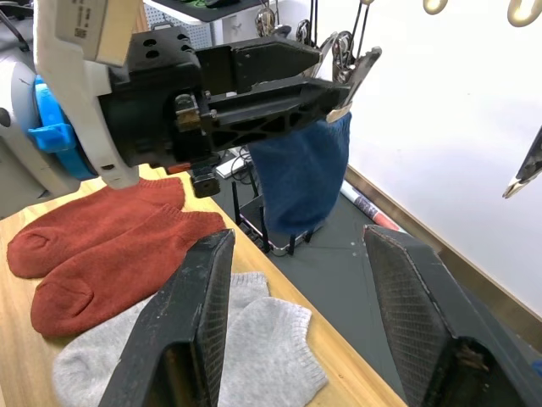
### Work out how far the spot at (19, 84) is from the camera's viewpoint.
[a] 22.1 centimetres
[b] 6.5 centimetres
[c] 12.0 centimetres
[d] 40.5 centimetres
c

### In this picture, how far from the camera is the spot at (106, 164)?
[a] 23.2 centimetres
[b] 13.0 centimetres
b

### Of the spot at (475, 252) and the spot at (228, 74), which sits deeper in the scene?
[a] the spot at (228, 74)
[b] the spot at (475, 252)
b

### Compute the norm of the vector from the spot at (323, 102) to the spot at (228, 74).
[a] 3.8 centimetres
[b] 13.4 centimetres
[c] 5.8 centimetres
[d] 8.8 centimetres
c

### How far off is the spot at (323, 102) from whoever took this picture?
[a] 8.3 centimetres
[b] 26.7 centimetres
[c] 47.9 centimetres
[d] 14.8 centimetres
d

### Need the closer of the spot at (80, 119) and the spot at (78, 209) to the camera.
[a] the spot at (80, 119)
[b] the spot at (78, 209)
a

